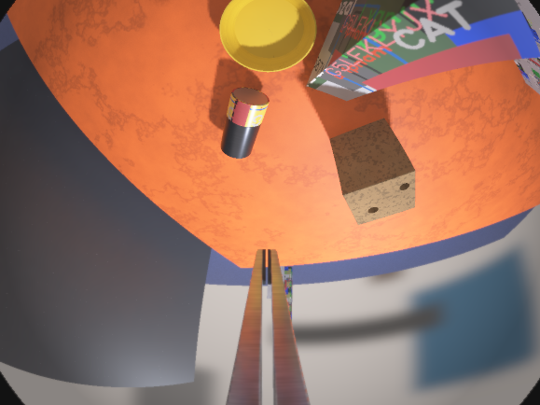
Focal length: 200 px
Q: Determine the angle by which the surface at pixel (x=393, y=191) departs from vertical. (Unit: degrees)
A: 90 deg
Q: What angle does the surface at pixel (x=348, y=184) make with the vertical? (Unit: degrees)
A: 0 deg
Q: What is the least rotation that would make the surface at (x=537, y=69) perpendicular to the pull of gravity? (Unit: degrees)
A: 90 deg
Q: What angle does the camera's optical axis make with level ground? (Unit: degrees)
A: 35 deg
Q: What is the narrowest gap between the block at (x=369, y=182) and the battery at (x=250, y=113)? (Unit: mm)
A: 75mm
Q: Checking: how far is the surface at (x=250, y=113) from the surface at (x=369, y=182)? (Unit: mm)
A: 111mm
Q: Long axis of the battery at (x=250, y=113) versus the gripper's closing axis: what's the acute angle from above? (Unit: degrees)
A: 73 deg
